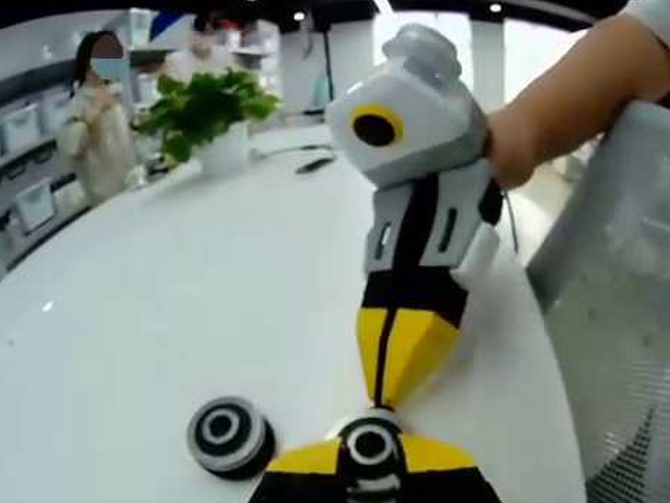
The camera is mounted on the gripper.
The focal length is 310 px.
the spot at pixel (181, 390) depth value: 16.9 cm
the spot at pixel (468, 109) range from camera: 13.9 cm
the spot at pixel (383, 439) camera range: 11.5 cm
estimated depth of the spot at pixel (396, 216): 18.0 cm
